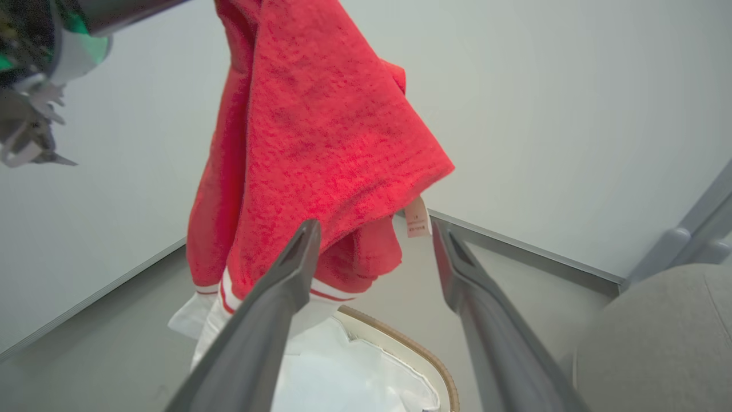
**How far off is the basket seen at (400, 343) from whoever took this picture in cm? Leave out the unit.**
40.7

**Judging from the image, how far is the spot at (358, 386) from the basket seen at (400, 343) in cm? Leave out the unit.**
9.6

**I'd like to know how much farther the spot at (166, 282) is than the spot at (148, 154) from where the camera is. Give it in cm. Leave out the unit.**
11.7

